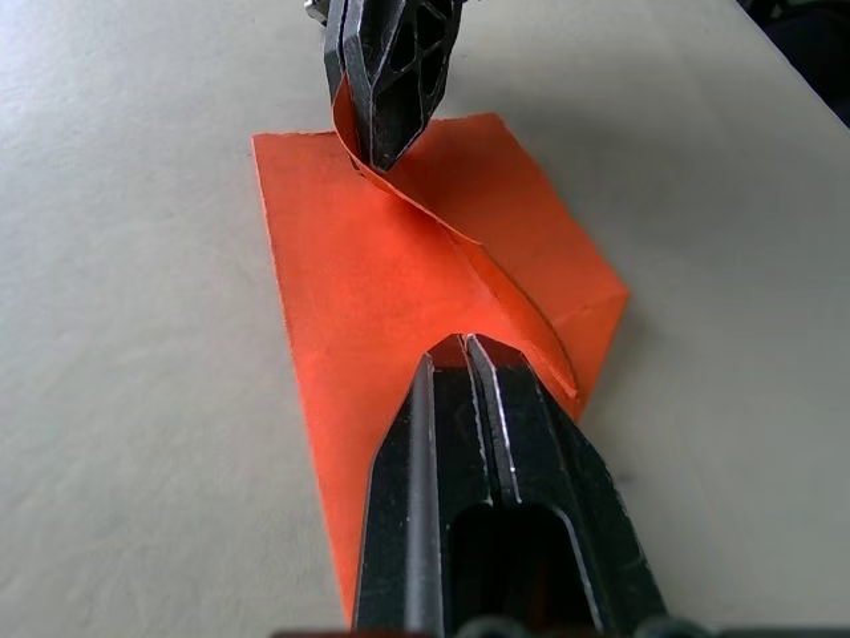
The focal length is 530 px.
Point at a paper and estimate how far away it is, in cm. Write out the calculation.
Pixel: (465, 242)
Edge pixels: (294, 359), (626, 293)
Size in the image = sqrt((626 - 294)^2 + (359 - 293)^2) = 338 px
Real size: about 7.8 cm
Depth = focal length * real size / size in the image = 530 * 7.8 / 338 = 12.2 cm
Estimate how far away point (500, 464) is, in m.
0.06
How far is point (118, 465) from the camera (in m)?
0.09
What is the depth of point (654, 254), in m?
0.14
